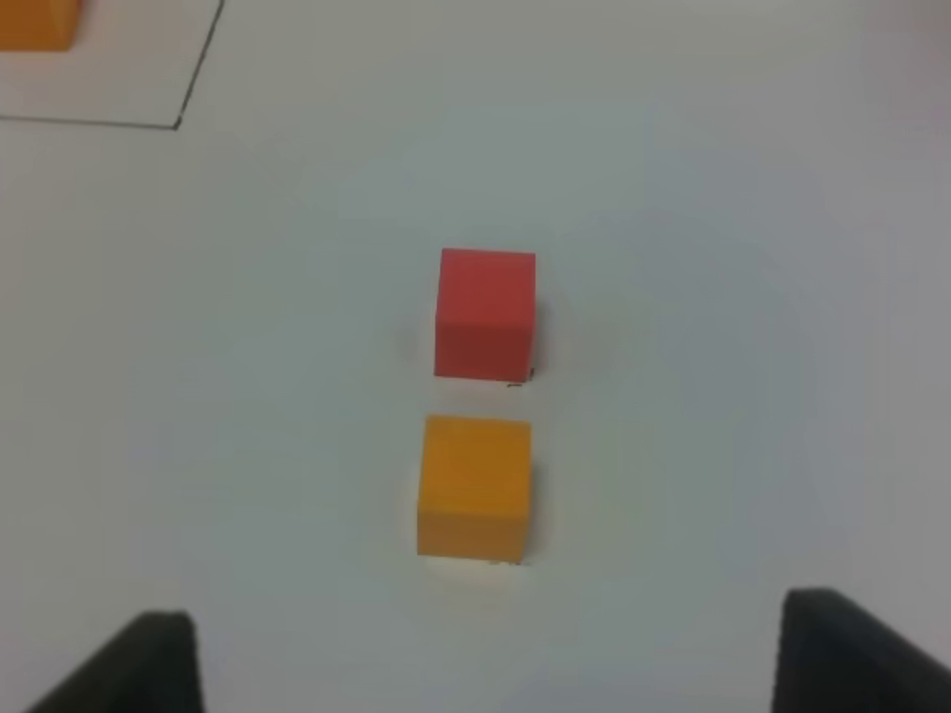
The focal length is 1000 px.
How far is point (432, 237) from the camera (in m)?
0.49
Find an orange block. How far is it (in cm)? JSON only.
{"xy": [477, 488], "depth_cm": 36.5}
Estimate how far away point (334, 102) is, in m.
0.54
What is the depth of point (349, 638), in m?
0.37
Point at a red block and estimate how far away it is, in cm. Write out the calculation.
Location: (486, 312)
Edges: (483, 380), (488, 251)
Size in the image = √((488 − 483)² + (380 − 251)²) = 129 px
Actual size ≈ 5.6 cm
Distance from the camera = focal length × actual size ÷ size in the image = 1000 × 5.6 ÷ 129 = 43.4 cm
